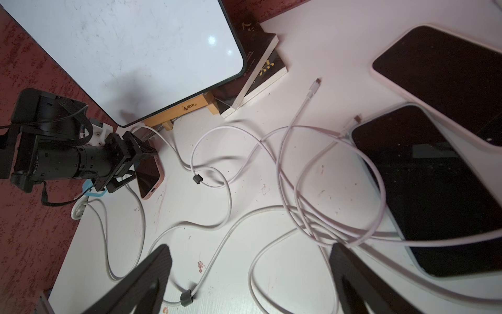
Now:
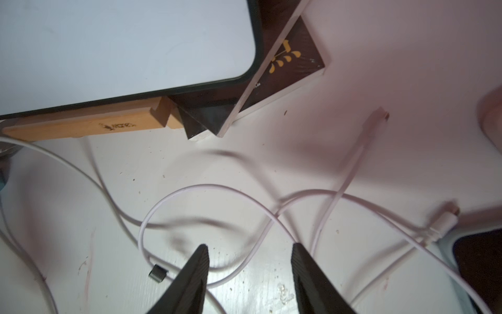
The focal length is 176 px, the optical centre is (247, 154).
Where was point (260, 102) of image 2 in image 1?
[255, 89]
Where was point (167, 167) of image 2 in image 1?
[209, 134]
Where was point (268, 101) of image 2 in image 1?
[260, 90]
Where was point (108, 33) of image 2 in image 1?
[191, 63]
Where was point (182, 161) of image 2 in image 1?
[217, 129]
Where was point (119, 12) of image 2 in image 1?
[195, 55]
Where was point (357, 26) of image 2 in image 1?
[304, 46]
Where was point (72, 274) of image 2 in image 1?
[153, 202]
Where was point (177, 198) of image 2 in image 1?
[212, 149]
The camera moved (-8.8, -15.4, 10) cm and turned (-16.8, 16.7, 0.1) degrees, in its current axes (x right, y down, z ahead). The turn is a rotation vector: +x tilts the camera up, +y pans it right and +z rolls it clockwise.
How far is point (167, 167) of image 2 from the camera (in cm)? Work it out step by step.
Match in image 1: (209, 134)
Lens distortion: small
Corrected for the turn = (209, 134) rotated by (16.8, -16.7, -0.1) degrees = (143, 72)
Shift in y = 72 - 167 = -95 px
Pixels from centre = 72 - 154 = -82 px
Depth = (focal length * move down - pixels from centre * move ahead) / shift = (176 * (-15.4) - (-82) * 10) / (-95) = (-2710.4 - (-820)) / (-95) = -1890.4 / (-95) = 19.9 cm
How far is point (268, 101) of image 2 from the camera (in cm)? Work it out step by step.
Match in image 1: (260, 90)
Lens distortion: small
Corrected for the turn = (260, 90) rotated by (16.8, -16.7, -0.1) degrees = (205, 20)
Shift in y = 20 - 101 = -81 px
Pixels from centre = 20 - 154 = -134 px
Depth = (focal length * move down - pixels from centre * move ahead) / shift = (176 * (-15.4) - (-134) * 10) / (-81) = (-2710.4 - (-1340)) / (-81) = -1370.4 / (-81) = 16.9 cm
